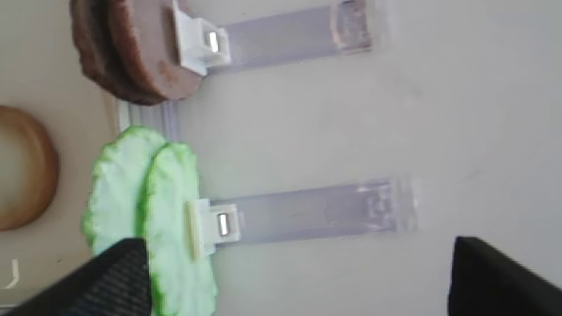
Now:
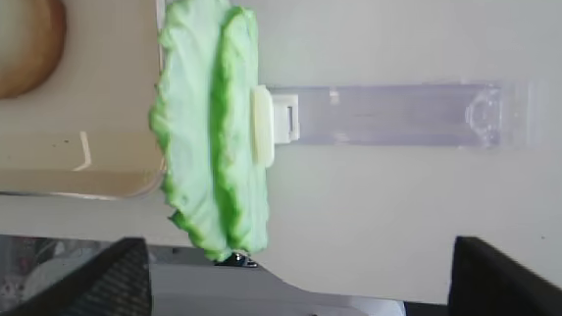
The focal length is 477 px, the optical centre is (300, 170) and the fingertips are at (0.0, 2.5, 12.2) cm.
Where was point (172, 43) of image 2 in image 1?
[100, 172]
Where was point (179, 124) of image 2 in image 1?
[105, 227]
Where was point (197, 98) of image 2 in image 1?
[124, 209]
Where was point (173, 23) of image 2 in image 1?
[103, 159]
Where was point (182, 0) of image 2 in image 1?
[112, 143]
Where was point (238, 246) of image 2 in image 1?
out of view
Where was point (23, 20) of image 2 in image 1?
[25, 167]
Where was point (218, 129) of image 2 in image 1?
[141, 230]
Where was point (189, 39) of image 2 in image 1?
[117, 168]
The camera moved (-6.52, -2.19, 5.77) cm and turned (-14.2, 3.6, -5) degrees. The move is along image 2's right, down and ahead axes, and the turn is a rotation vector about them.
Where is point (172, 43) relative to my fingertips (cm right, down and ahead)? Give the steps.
Same point in image 1: (100, 172)
Lens distortion: small
Without the rotation = (100, 172) rotated by (14.2, -3.6, 5) degrees = (62, 29)
Disparity in x = 62 − 172 = -110 px
Pixels from centre = 62 − 300 = -238 px
Depth = (focal length × move right − pixels from centre × move ahead) / disparity = (477 × (-6.52) − (-238) × 5.77) / (-110) = (-3110.04 − (-1373.26)) / (-110) = -1736.78 / (-110) = 15.8 cm
Right of the camera = (x − centre x) × depth / focal length = (172 − 300) × 15.8 / 477 = -4.2 cm
Down from the camera = (y − centre y) × depth / focal length = (43 − 170) × 15.8 / 477 = -4.2 cm
From the fingertips = (right, down, depth) − fingertips = (-4.2, -4.2, 15.8) − (0.0, 2.5, 12.2) = (-4.2, -6.7, 3.6) cm
Would closing now pinch that exact spot? no
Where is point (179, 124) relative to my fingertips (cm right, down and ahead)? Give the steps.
Same point in image 1: (105, 227)
Lens distortion: small
Without the rotation = (105, 227) rotated by (14.2, -3.6, 5) degrees = (69, 89)
Disparity in x = 69 − 179 = -110 px
Pixels from centre = 69 − 300 = -231 px
Depth = (focal length × move right − pixels from centre × move ahead) / disparity = (477 × (-6.52) − (-231) × 5.77) / (-110) = (-3110.04 − (-1332.87)) / (-110) = -1777.17 / (-110) = 16.2 cm
Right of the camera = (x − centre x) × depth / focal length = (179 − 300) × 16.2 / 477 = -4.1 cm
Down from the camera = (y − centre y) × depth / focal length = (124 − 170) × 16.2 / 477 = -1.6 cm
From the fingertips = (right, down, depth) − fingertips = (-4.1, -1.6, 16.2) − (0.0, 2.5, 12.2) = (-4.1, -4.1, 4.0) cm
Would closing now pinch that exact spot? no
